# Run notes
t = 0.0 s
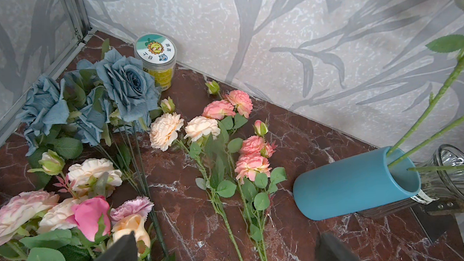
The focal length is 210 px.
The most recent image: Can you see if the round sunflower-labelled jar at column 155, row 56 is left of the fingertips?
Yep
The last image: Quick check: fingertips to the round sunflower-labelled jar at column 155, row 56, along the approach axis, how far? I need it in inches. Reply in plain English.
About 14.5 in along the axis.
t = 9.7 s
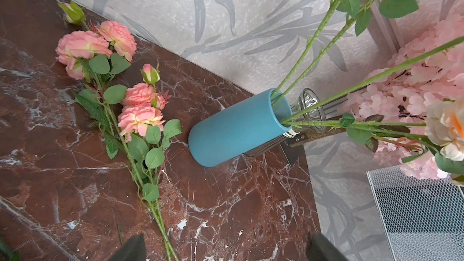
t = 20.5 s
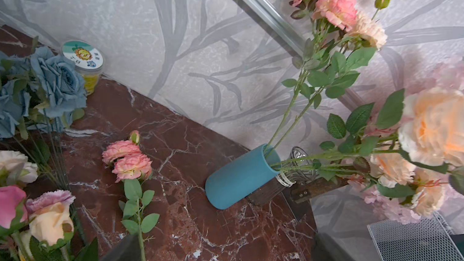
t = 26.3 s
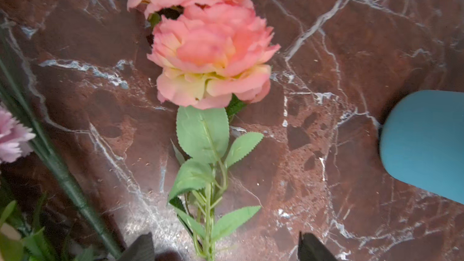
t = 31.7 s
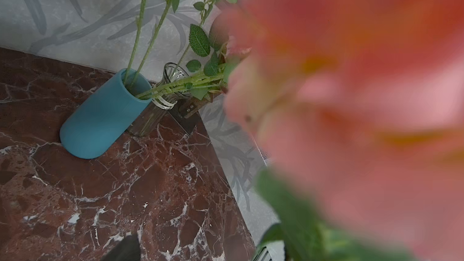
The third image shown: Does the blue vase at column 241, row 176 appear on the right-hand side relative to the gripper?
Yep
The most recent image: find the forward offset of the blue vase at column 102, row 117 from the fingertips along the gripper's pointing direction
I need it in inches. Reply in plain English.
The blue vase at column 102, row 117: 11.5 in.
